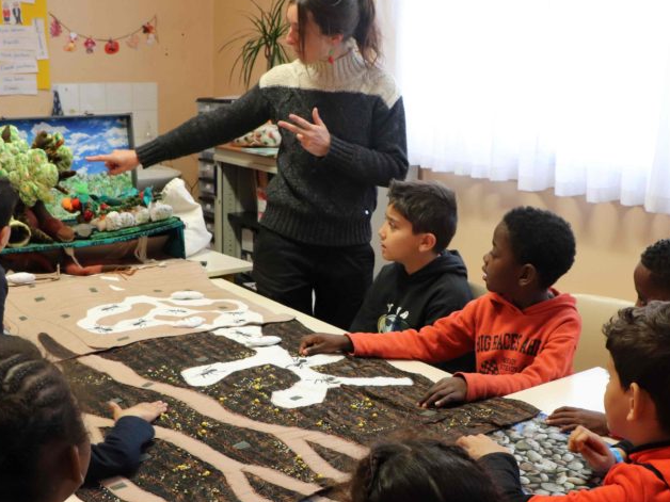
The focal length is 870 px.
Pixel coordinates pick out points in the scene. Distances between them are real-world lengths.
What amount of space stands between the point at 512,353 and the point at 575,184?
1.35 meters

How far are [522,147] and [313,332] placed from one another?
146 cm

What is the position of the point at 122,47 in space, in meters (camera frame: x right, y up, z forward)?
(-1.16, 1.11, 4.83)

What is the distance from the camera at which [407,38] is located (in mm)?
3782

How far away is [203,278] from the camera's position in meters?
2.76

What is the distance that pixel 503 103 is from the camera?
11.1 ft

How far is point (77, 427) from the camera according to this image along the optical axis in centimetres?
102

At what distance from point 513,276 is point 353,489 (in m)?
1.09

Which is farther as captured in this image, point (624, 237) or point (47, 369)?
point (624, 237)

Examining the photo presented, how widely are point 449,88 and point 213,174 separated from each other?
1349 mm

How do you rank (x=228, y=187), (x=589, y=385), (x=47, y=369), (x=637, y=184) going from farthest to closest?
(x=228, y=187) > (x=637, y=184) > (x=589, y=385) > (x=47, y=369)

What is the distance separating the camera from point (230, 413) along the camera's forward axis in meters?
1.73

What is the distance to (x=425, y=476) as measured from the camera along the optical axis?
951 millimetres

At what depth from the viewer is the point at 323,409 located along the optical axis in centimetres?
174

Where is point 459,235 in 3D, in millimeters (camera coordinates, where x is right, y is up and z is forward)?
(545, 70, 3779)

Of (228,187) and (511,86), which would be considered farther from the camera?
(228,187)

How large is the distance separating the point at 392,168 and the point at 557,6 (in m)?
1.11

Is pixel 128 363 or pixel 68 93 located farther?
pixel 68 93

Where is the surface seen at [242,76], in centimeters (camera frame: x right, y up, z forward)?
(-52, 98, 495)

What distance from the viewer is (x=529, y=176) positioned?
3293 mm

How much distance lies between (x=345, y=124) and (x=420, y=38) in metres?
1.38

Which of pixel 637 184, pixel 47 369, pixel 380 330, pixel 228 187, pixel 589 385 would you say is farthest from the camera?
pixel 228 187

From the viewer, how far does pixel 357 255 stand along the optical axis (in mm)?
2561
